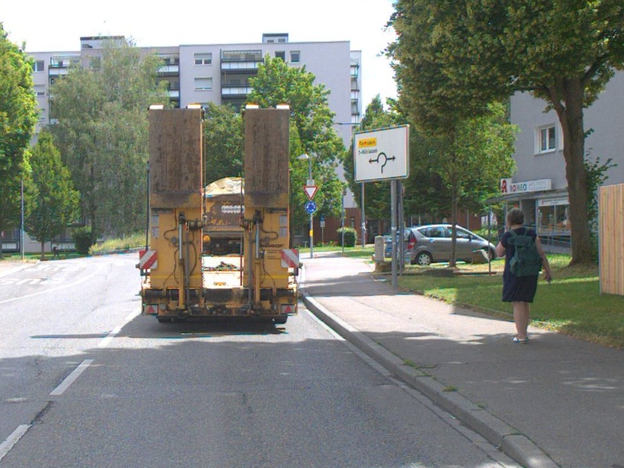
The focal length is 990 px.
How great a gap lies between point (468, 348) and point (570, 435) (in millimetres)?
5220

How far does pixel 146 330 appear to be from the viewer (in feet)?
52.4

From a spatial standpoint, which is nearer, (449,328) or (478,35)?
(449,328)

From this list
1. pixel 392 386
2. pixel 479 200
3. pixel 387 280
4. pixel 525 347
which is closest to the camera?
pixel 392 386

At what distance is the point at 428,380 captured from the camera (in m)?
10.1

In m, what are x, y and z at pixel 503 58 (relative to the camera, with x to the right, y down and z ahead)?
(5.01, -4.38, 26.39)

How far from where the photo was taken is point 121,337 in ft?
48.9

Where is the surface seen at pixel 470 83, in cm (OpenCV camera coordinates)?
(422, -384, 2685)

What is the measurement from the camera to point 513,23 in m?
25.8

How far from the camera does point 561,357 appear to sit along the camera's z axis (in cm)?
1150

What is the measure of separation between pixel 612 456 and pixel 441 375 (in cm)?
356

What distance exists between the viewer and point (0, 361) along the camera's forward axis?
1208cm

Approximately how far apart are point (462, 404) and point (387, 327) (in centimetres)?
670

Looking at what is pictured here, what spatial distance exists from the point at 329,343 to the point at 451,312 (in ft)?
13.4

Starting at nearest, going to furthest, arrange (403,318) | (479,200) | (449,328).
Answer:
(449,328), (403,318), (479,200)

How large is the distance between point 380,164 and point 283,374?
48.3 feet

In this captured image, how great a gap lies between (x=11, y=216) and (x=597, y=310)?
165 feet

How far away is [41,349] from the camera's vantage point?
43.8 feet

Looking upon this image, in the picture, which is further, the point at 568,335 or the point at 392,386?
the point at 568,335

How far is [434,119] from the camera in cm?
3060

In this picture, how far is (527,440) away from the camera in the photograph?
730cm

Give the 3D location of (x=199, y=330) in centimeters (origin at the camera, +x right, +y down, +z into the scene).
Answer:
(-185, 151, 1614)

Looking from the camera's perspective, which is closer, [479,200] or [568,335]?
[568,335]
